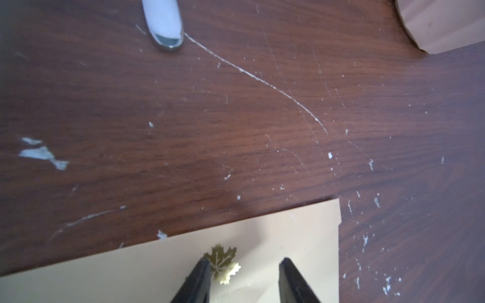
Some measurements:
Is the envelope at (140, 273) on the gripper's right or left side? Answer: Left, I think.
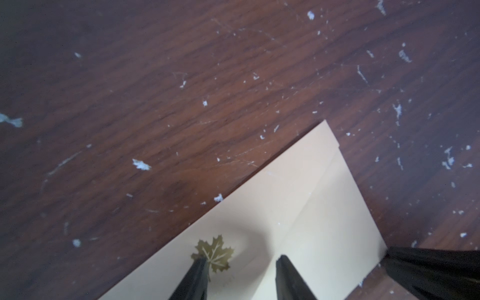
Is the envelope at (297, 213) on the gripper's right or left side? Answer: Right, I think.
